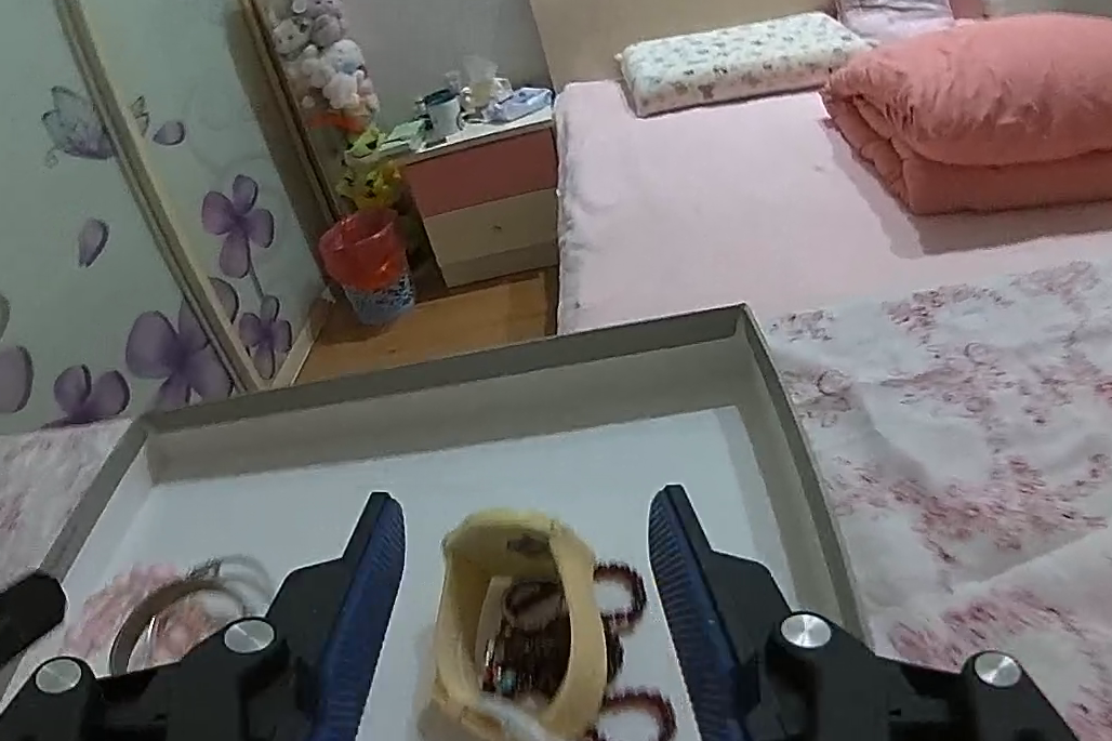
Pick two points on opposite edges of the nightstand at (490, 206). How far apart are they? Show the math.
Real span ≈ 45.6 cm
Edge pixels: (472, 123), (505, 273)
Span in pixels = √((505 − 472)² + (273 − 123)²) = 154 px
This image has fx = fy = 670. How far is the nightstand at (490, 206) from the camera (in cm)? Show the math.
Distance = focal length × real span / span in pixels = 670 × 45.6 / 154 = 198.4 cm
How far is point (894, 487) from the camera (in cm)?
21.1
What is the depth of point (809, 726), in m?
0.06
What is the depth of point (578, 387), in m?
0.29
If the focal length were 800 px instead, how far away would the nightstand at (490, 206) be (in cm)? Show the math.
Distance = focal length × real span / span in pixels = 800 × 45.6 / 154 = 236.9 cm
